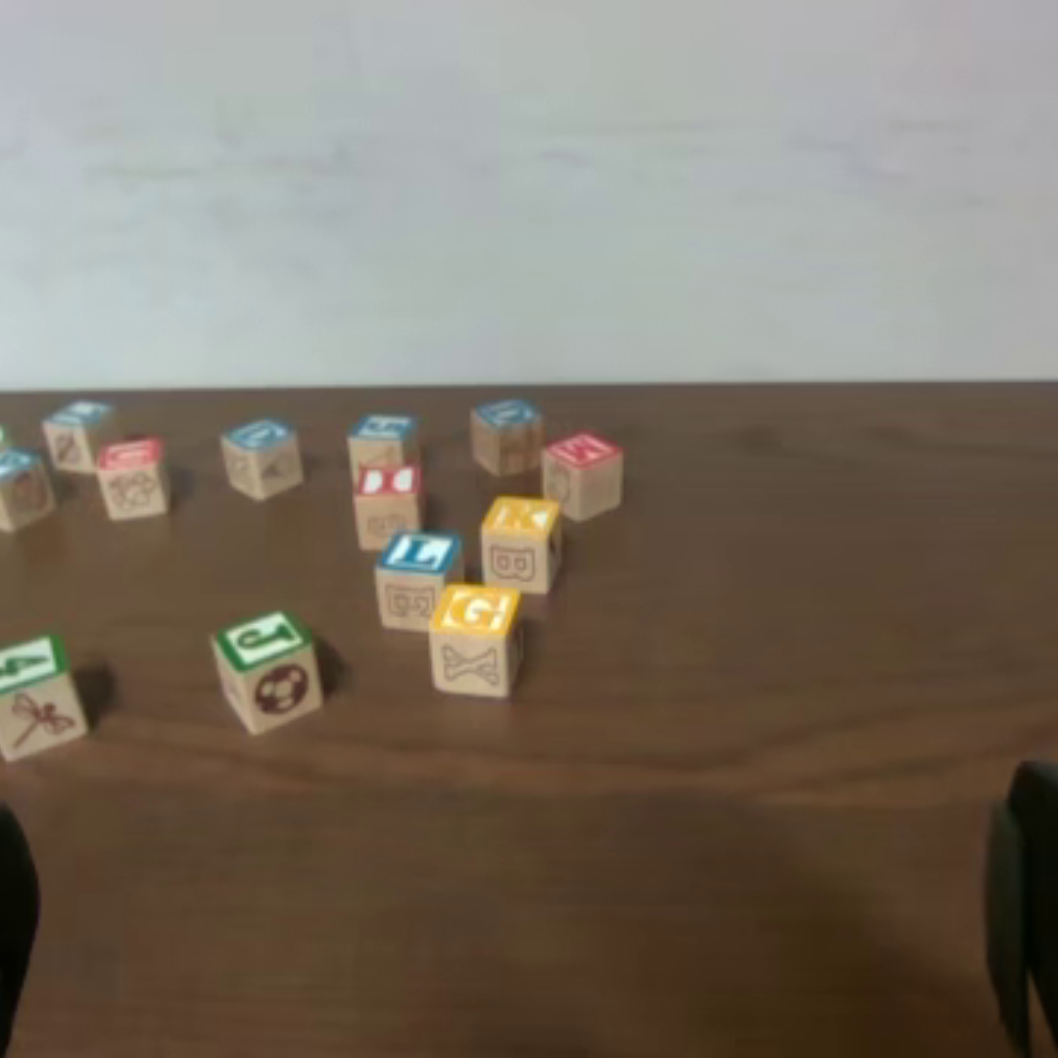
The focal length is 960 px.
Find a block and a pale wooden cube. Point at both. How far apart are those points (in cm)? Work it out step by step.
Block: pixel (260, 648), depth ≈ 34.4 cm
Pale wooden cube: pixel (477, 645), depth ≈ 34.5 cm
Offset across the image ≈ 7.8 cm
Depth offset = 34.5 - 34.4 = 0.1 cm
Total distance = √(offset across the image² + depth offset²) = √(7.8² + 0.1²) = 7.8 cm
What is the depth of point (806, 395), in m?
0.583
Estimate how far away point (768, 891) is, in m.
0.279
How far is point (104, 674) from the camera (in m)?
0.383
